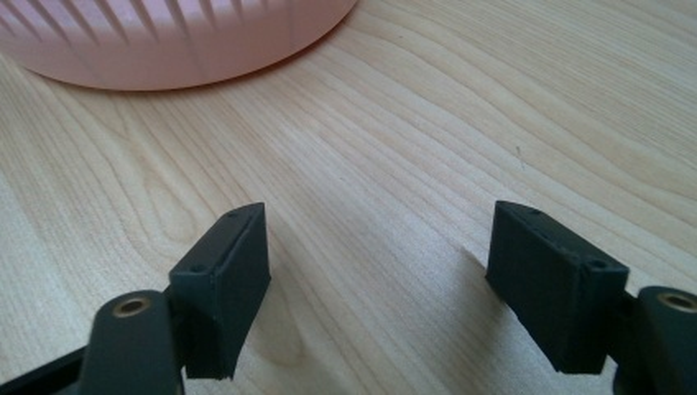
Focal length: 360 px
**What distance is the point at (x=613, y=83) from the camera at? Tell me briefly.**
The point at (x=613, y=83) lies at roughly 14.9 centimeters from the camera.

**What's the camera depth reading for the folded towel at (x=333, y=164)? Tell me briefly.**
I don't see a folded towel.

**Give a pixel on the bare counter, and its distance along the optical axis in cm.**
(x=387, y=173), 12.4 centimeters

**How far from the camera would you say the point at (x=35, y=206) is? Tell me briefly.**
Seen from the camera, the point at (x=35, y=206) lies at a depth of 11.5 centimeters.

